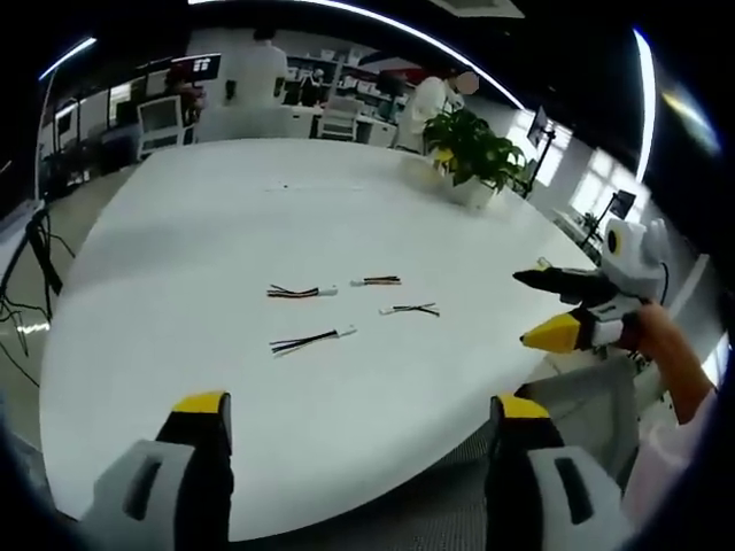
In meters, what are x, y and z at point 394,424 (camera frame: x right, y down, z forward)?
(0.029, 0.143, 0.215)

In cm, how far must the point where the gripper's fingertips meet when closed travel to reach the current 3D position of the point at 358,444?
12.2

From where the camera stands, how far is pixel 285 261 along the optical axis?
34.4 cm

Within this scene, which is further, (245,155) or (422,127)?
(422,127)

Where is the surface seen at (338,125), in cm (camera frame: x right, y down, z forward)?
(-34.3, -193.8, 250.6)

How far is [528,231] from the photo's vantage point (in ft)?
2.810

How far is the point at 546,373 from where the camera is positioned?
0.307 m

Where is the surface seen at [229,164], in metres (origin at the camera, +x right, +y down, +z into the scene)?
(-0.405, -0.351, 0.569)

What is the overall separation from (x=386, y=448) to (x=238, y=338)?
194mm

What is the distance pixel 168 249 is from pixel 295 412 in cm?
32.1

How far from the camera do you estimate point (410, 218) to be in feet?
1.833

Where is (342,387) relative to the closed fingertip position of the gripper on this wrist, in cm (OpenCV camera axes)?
(-2.2, 5.7, 10.8)

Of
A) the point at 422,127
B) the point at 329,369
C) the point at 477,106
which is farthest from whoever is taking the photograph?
the point at 477,106

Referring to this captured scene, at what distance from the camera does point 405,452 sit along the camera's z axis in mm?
193

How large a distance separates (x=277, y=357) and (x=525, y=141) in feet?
19.188

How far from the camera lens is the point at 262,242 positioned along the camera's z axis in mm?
360

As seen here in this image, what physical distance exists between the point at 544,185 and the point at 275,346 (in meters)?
5.404

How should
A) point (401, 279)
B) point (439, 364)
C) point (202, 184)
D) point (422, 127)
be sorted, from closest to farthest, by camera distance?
point (439, 364)
point (401, 279)
point (202, 184)
point (422, 127)

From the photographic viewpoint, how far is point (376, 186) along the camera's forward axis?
2.167 feet

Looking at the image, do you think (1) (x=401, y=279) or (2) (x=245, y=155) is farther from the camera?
(2) (x=245, y=155)

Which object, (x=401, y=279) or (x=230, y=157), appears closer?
(x=401, y=279)

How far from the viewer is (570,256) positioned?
87.9 cm

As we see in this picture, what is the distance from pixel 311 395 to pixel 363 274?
200mm

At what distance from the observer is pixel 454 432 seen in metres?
0.218

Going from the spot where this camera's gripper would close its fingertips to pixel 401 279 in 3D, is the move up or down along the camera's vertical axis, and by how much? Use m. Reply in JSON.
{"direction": "up", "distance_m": 0.057}

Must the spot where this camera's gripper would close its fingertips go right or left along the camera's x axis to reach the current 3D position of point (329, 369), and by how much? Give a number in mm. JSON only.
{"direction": "left", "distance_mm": 37}

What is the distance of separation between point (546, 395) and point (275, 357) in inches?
13.83
